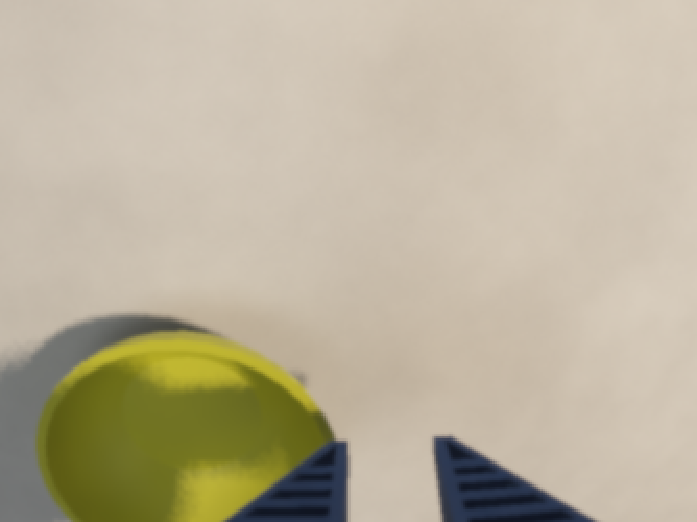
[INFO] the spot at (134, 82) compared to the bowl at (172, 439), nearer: spot at (134, 82)
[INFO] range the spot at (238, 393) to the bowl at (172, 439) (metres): 0.028
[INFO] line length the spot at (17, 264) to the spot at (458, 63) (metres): 0.135
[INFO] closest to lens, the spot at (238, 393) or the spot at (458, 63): spot at (458, 63)
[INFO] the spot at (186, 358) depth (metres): 0.182
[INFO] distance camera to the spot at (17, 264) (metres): 0.168
